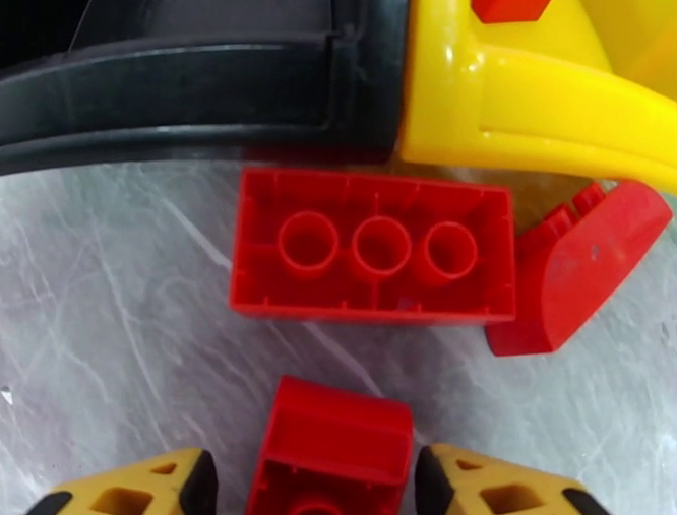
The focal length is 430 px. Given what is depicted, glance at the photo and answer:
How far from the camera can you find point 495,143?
0.087 metres

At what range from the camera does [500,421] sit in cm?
10.7

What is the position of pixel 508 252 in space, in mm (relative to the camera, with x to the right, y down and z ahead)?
(39, -1, 92)

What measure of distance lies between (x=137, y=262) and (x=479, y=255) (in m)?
0.088

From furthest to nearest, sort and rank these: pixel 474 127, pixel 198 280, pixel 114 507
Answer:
pixel 198 280, pixel 474 127, pixel 114 507

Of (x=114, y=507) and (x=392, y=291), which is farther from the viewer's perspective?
(x=392, y=291)

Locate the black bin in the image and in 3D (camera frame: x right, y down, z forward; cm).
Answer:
[168,108], at (-3.6, -3.2, 8.2)

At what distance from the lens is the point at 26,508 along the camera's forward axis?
0.086 metres

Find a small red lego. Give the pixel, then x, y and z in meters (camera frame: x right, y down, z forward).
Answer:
(330,463), at (-0.001, 0.042, 0.080)

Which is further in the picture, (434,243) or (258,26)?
(258,26)

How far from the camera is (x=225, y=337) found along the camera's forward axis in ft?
0.347

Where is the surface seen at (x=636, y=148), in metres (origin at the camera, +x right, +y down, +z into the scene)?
(0.082, -0.029, 0.091)

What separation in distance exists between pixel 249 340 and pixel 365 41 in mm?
76

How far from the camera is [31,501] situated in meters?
0.087

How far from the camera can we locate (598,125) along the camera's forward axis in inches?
3.44

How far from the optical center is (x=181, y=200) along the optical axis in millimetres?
113

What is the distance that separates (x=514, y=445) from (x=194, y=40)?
13.1 cm

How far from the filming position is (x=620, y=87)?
0.272 ft

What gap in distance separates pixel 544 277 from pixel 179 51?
0.090 metres
